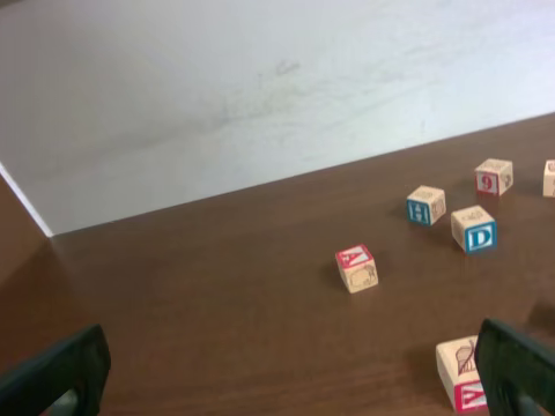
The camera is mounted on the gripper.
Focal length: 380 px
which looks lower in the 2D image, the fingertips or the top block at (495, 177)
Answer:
In the 2D image, the fingertips appear lower than the top block at (495, 177).
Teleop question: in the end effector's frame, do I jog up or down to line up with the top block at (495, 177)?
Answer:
You'd move down.
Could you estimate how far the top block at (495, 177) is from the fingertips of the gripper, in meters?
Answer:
Estimated at 0.402m.
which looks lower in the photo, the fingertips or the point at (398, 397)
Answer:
The point at (398, 397) is lower in the photo.
